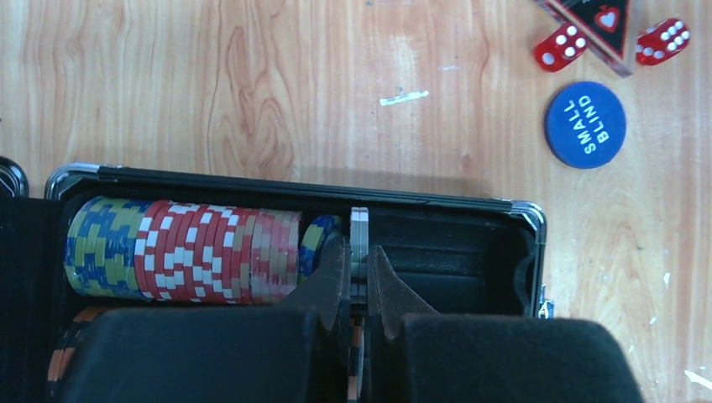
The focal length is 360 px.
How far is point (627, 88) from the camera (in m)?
0.204
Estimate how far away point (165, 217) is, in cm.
13.5
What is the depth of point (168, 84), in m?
0.173
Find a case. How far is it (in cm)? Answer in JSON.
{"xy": [463, 243], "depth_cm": 18.0}
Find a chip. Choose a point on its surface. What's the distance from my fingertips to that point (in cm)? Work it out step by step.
Where the fingertips would meet: pixel (360, 250), depth: about 14.9 cm
Chip: pixel (584, 113), depth: about 19.7 cm
Forward = object depth - fingertip depth = 19.7 - 14.9 = 4.8 cm
Right of the fingertips: about 12.3 cm
Down from the fingertips: about -6.9 cm
Total distance = sqrt(forward^2 + right^2 + down^2) = sqrt(4.8^2 + 12.3^2 + (-6.9)^2) = 14.9 cm
